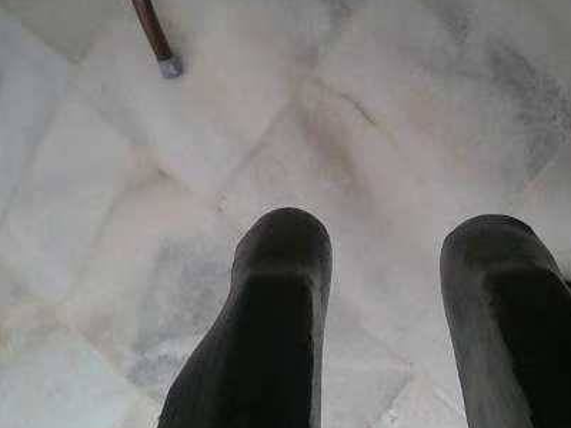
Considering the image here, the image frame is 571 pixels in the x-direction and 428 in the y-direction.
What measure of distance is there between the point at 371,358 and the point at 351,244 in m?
0.13

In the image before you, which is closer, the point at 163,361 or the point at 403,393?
the point at 403,393

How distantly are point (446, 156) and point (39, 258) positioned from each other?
21.88 inches

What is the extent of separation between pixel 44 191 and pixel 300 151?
36.4cm

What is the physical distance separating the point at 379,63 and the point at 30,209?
19.99 inches

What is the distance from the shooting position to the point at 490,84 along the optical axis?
2.028 ft

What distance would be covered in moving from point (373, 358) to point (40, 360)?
0.46 metres

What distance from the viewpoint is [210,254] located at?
0.73 meters

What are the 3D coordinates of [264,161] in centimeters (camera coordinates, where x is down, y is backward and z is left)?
(-6.3, -70.3, 2.5)

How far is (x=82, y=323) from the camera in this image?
2.597 feet

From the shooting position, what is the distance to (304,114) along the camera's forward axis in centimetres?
68.7

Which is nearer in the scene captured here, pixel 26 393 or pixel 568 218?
pixel 568 218

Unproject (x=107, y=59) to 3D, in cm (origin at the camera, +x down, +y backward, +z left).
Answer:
(-20.2, -77.8, 23.1)

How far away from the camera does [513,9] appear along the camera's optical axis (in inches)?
24.08

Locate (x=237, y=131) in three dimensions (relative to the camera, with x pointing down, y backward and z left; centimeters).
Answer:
(-10.0, -71.5, 5.9)

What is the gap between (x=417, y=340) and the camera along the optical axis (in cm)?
64.0

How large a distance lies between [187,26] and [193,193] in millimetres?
210

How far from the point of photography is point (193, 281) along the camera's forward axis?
735 millimetres

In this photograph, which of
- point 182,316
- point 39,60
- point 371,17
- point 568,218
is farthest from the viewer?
point 39,60

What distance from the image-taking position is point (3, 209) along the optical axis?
2.744 feet

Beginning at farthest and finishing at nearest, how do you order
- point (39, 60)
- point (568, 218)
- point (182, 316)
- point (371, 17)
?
point (39, 60), point (182, 316), point (371, 17), point (568, 218)

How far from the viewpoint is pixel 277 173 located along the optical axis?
2.290 ft

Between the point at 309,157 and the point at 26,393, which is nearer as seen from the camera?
the point at 309,157
